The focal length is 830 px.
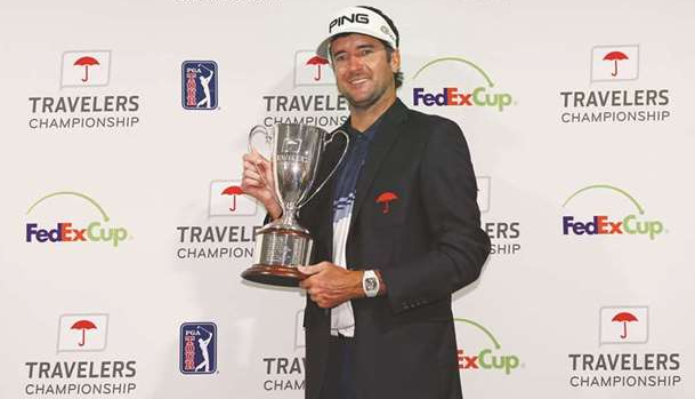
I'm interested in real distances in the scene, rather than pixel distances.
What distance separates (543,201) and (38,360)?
197 cm

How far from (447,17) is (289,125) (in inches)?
46.5

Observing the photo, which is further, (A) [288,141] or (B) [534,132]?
(B) [534,132]

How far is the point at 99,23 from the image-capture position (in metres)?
3.26

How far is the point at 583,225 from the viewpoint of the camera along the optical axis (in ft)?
9.98

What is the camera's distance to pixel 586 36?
10.3 ft

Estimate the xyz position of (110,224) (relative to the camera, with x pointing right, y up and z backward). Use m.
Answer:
(-0.90, -0.10, -3.14)

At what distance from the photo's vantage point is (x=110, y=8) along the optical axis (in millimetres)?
3264

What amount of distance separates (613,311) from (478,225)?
1185 mm

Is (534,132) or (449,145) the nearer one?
(449,145)

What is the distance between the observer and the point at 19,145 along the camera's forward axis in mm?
3195

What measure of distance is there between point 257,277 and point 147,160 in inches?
48.2

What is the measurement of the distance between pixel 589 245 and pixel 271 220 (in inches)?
50.5

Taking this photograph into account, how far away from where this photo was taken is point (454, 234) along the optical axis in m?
2.01

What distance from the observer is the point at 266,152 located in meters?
3.19

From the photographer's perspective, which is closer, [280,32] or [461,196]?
[461,196]

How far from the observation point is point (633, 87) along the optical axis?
122 inches

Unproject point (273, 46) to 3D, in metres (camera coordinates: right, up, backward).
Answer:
(-0.29, 0.59, -3.20)

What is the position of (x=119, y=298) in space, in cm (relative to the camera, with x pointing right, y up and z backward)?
(-85, -37, -310)

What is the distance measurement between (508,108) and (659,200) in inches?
25.2

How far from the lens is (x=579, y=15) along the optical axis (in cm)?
314
